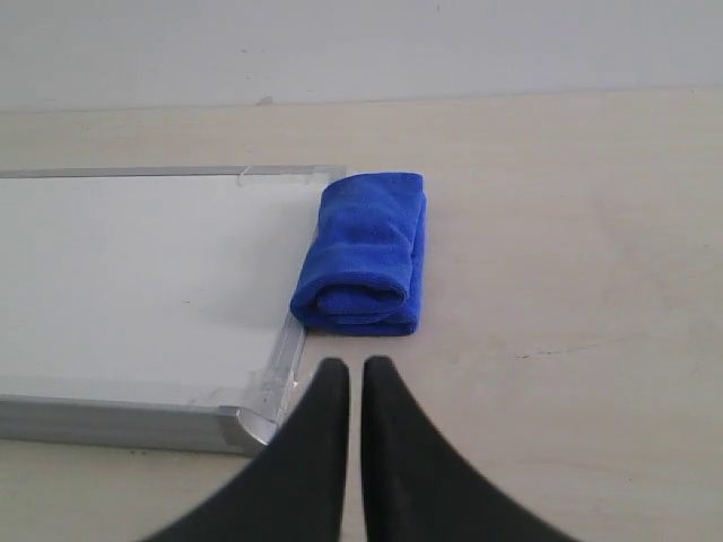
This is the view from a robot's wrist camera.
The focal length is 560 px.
Prompt: Determine whether pixel <393, 89> is positioned farther from the camera than pixel <389, 197>.
Response: yes

Prompt: What depth would a depth sensor at the camera report for pixel <538, 18>? Round it. Tell me briefly.
Response: Around 59 centimetres.

Prompt: the depth at pixel <174, 472>? Round it. Tell me briefly.
Response: The depth is 29 centimetres.

